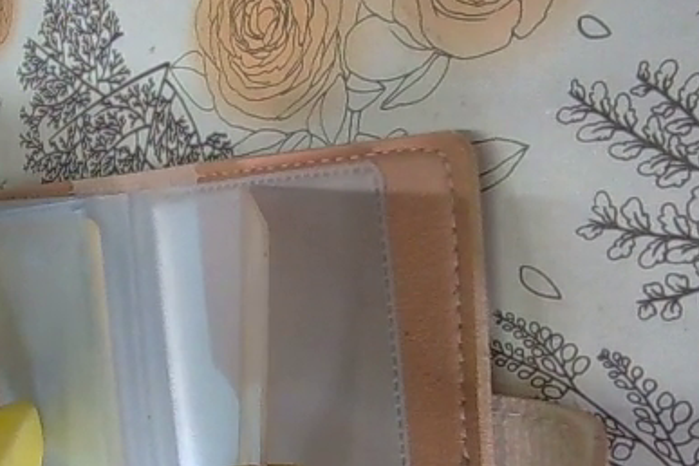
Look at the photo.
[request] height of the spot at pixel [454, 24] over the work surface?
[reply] 0 mm.
